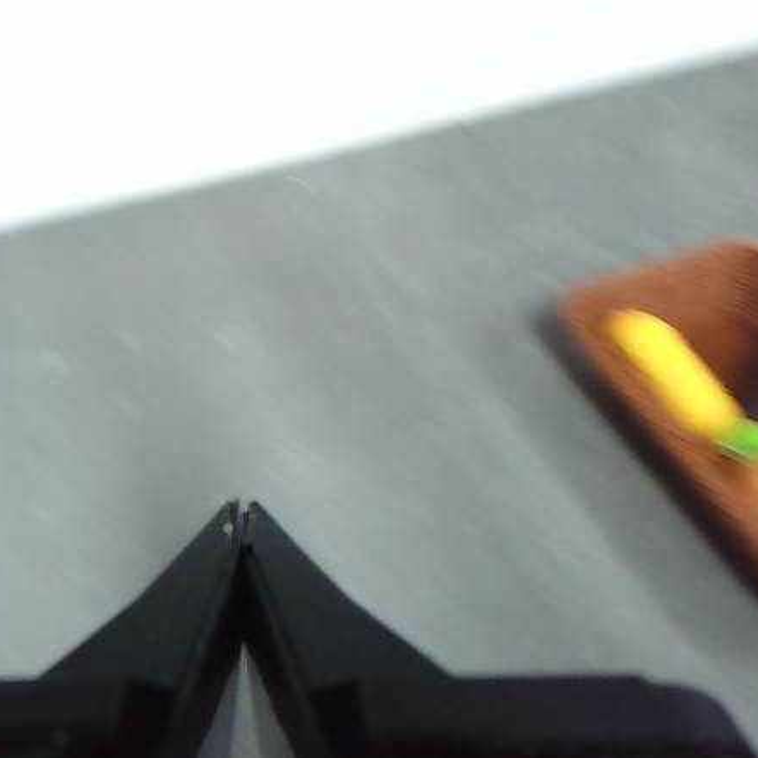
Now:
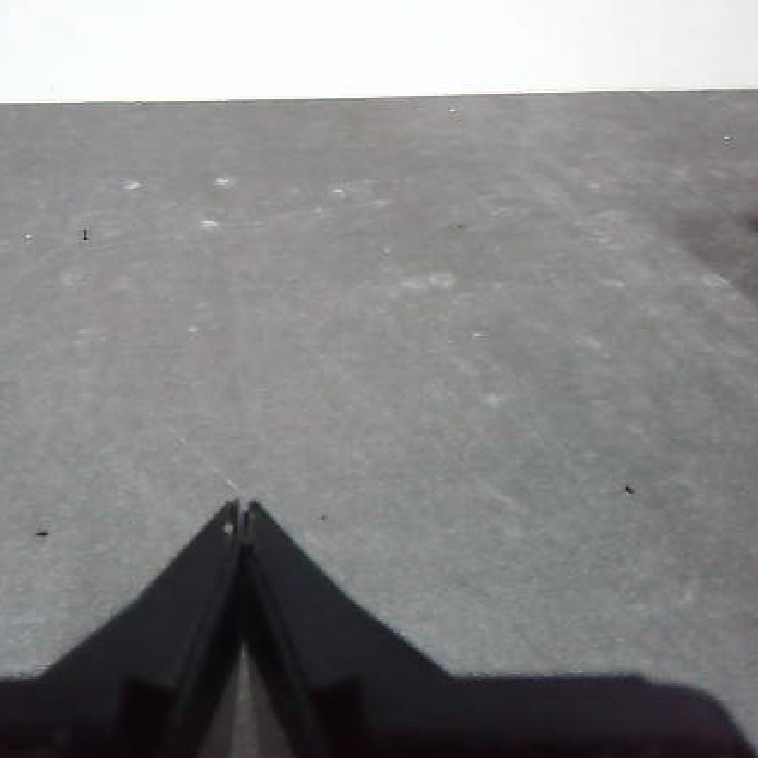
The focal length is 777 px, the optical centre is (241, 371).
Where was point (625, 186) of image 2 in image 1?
[430, 293]
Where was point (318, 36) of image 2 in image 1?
[171, 148]
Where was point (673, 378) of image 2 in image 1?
[448, 535]
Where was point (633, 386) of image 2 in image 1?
[423, 549]
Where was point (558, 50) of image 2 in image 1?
[378, 117]
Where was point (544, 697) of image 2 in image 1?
on the gripper
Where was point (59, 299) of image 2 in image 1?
[26, 532]
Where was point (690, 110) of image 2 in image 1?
[490, 157]
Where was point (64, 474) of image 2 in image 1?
hidden
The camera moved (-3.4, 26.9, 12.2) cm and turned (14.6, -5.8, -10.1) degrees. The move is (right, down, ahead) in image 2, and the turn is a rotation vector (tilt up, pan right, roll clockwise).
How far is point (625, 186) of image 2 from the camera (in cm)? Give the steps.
Same point in image 1: (430, 293)
Lens distortion: small
Corrected for the turn = (430, 293) rotated by (-14.6, 5.8, 10.1) degrees = (512, 535)
Parallax in y = 535 - 186 = 349 px
Pixels from centre = 535 - 371 = 164 px
Depth = (focal length · move down - pixels from centre · move ahead) / parallax = (777 · 26.9 - 164 · 12.2) / 349 = (20901.3 - 2000.8) / 349 = 18900.5 / 349 = 54.2 cm
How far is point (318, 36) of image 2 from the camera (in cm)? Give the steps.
Same point in image 1: (171, 148)
Lens distortion: small
Corrected for the turn = (171, 148) rotated by (-14.6, 5.8, 10.1) degrees = (273, 350)
Parallax in y = 350 - 36 = 314 px
Pixels from centre = 350 - 371 = -21 px
Depth = (focal length · move down - pixels from centre · move ahead) / parallax = (777 · 26.9 - (-21) · 12.2) / 314 = (20901.3 - (-256.2)) / 314 = 21157.5 / 314 = 67.4 cm
